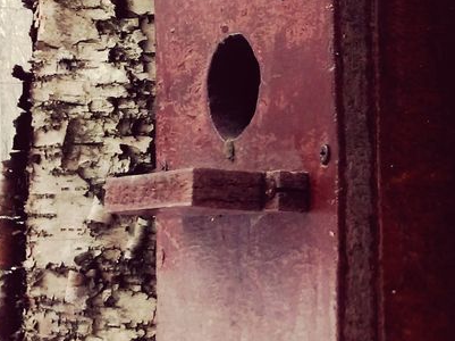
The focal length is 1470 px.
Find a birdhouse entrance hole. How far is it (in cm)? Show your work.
Location: (234, 86)
Endpoints: (229, 140), (236, 35)
Span in the image = √((236 - 229)² + (140 - 35)²) = 105 px
Actual span ≈ 4.3 cm
Distance from the camera = focal length × actual span / span in the image = 1470 × 4.3 / 105 = 60.2 cm
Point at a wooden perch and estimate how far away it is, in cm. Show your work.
Location: (207, 191)
Endpoints: (106, 192), (309, 190)
Span in the image = √((309 - 106)² + (192 - 190)²) = 203 px
Actual span ≈ 7.1 cm
Distance from the camera = focal length × actual span / span in the image = 1470 × 7.1 / 203 = 51.4 cm
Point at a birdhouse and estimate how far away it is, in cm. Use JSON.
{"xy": [325, 107], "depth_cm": 51.1}
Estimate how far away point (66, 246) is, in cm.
68.9
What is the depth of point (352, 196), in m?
0.503
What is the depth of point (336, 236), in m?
0.499
